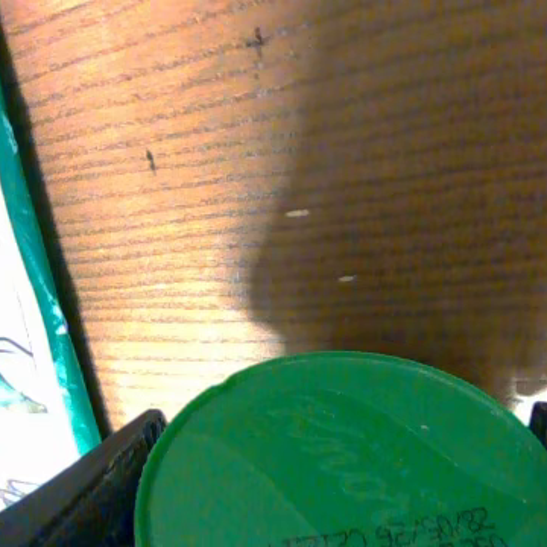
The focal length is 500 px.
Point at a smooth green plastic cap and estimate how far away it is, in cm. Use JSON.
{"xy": [342, 448], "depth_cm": 7.5}
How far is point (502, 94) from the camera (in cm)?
8.8
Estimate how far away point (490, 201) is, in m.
0.095
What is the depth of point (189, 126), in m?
0.110
